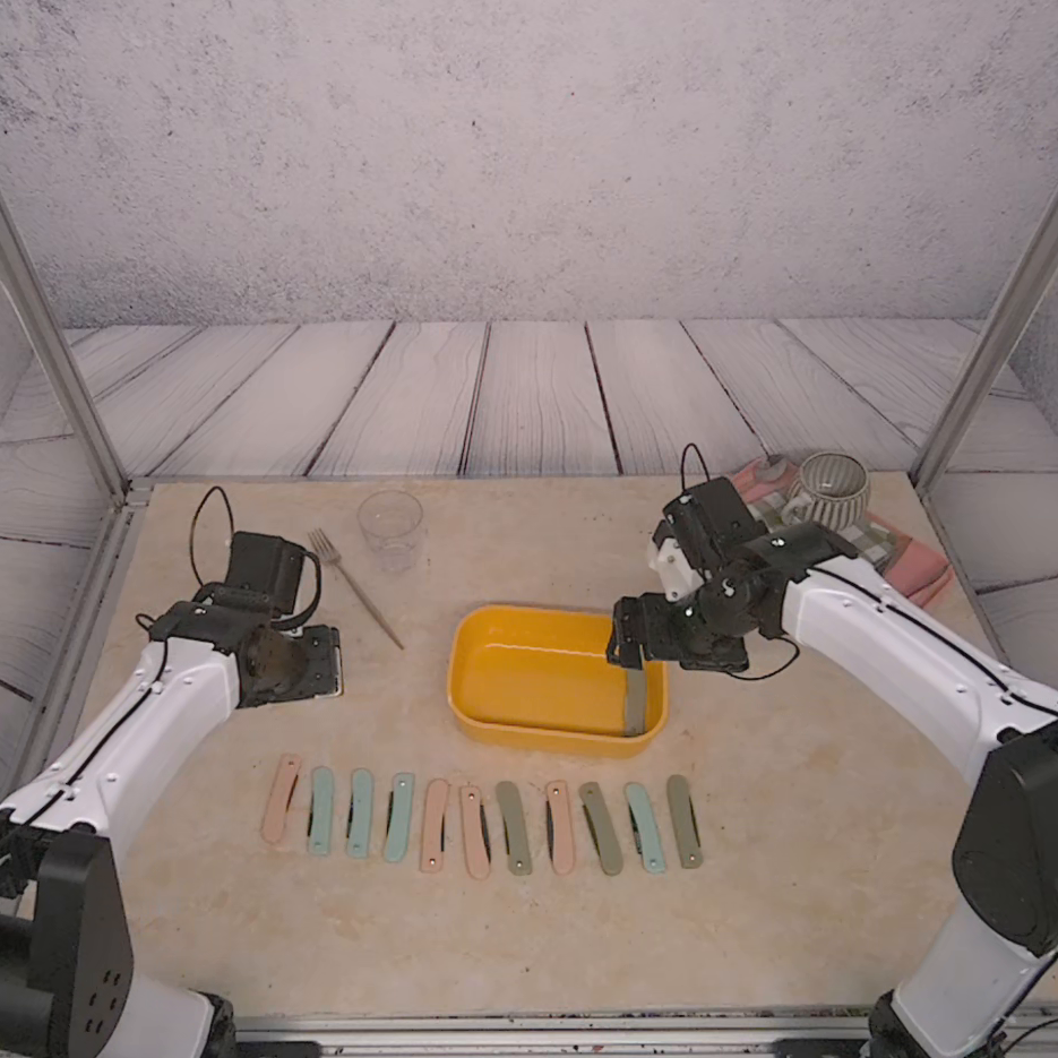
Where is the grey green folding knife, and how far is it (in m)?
(594, 808), 0.918 m
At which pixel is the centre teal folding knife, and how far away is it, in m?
(646, 832), 0.892 m
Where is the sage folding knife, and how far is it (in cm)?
(678, 792), 93.0 cm
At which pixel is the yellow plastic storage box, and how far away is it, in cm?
(529, 680), 102.4 cm
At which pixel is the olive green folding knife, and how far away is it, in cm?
(508, 809), 91.9 cm
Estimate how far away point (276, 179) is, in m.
0.946
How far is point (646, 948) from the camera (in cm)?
82.9
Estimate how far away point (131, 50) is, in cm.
84.2
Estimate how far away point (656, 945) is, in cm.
83.0
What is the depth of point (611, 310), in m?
1.071
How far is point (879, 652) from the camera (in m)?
0.553
